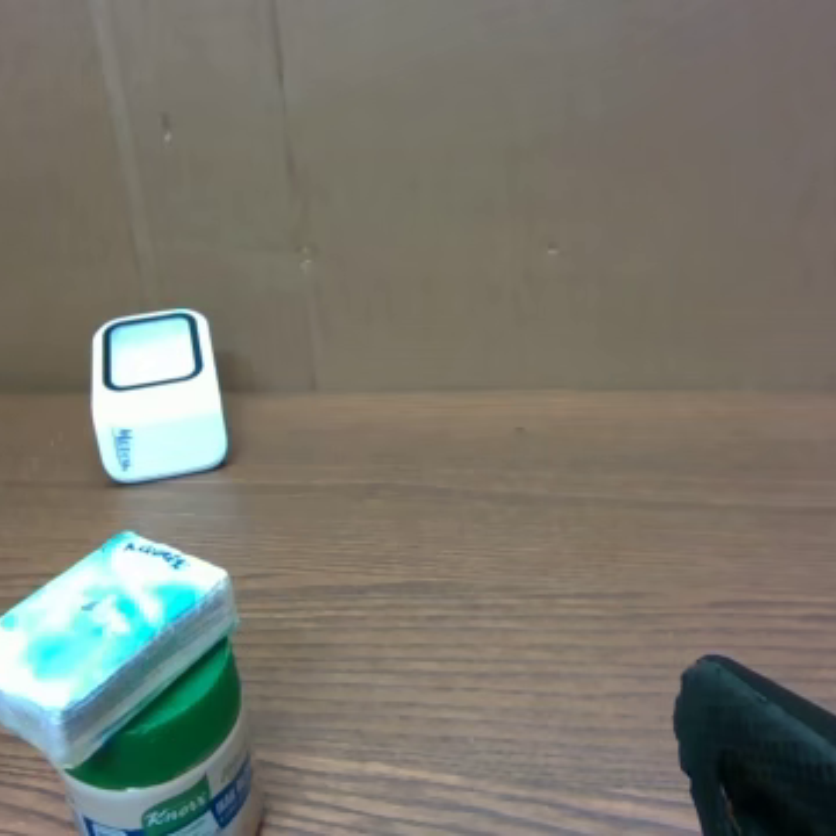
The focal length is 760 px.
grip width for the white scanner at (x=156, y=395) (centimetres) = 9
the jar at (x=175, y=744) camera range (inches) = 9
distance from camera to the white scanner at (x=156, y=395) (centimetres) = 53
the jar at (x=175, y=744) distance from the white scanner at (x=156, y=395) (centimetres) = 32
